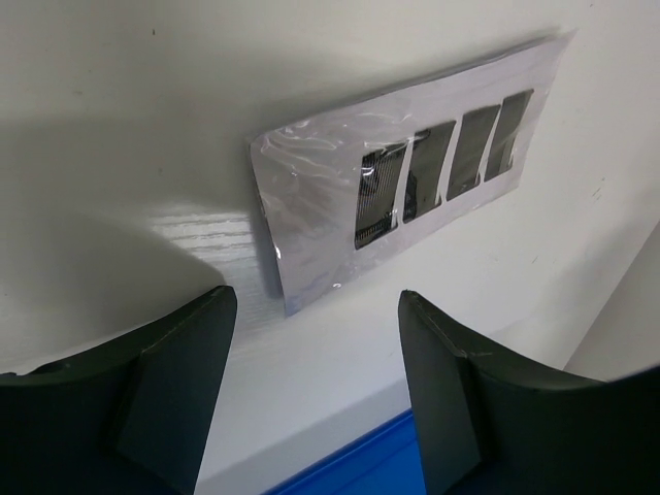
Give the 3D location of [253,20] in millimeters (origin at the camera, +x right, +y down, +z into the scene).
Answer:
(-20, -62, 107)

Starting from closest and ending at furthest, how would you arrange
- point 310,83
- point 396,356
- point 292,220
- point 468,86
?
point 310,83
point 292,220
point 468,86
point 396,356

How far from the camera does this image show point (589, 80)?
0.768 ft

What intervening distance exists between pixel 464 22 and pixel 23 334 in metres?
0.181

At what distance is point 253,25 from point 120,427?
10.0cm

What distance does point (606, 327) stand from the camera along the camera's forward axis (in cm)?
66.2

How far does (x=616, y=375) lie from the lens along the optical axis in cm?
66.2

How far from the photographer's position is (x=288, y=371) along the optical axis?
19.9 cm

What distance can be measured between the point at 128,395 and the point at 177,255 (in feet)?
0.199

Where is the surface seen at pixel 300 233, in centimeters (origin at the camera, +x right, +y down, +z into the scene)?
(-1.1, -0.7, 15.6)

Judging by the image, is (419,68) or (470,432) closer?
(470,432)

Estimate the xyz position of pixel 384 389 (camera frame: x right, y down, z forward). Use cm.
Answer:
(3.7, 9.5, 27.9)

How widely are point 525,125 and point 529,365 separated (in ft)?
0.578

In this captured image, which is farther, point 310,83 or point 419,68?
point 419,68

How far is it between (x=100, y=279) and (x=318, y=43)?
9.5 cm

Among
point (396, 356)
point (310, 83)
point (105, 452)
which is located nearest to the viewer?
point (105, 452)

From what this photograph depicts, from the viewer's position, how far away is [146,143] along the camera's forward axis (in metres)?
0.107

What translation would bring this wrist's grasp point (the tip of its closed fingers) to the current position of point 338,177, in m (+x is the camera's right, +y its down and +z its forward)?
(0.009, -0.044, 0.004)

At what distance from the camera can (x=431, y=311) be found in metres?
0.117

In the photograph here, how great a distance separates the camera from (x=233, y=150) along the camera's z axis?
122mm

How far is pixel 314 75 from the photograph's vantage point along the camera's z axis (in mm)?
126

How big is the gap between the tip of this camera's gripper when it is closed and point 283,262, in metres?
0.019

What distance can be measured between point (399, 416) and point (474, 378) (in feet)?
0.901

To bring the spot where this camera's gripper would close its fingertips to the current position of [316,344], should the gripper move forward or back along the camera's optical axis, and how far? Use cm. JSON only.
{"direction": "forward", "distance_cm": 5.2}

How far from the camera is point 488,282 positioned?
29.3 centimetres

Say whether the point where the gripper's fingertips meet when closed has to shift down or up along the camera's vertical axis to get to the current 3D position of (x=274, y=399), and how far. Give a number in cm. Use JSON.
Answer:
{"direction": "down", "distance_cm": 5.8}

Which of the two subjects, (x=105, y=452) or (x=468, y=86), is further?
(x=468, y=86)
